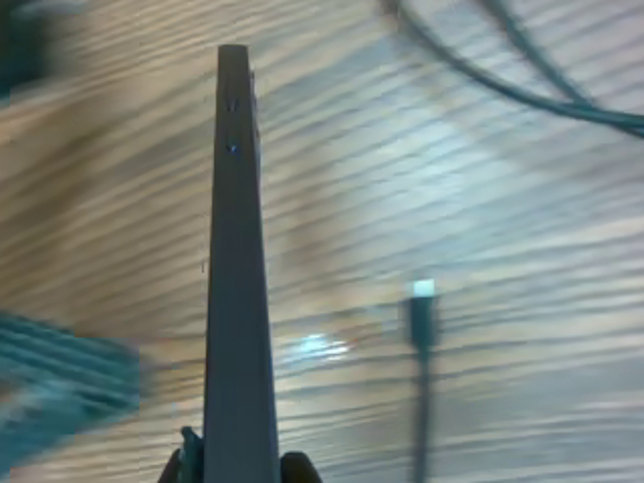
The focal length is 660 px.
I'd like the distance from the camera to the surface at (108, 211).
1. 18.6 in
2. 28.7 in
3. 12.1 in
3
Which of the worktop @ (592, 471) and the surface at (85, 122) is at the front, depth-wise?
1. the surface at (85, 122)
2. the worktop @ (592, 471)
2
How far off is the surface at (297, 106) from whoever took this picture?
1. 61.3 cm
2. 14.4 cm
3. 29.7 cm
3
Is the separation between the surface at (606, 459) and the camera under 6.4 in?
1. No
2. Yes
1
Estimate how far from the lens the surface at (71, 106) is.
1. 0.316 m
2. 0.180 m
1
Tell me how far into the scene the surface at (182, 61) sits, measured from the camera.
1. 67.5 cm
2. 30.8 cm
2
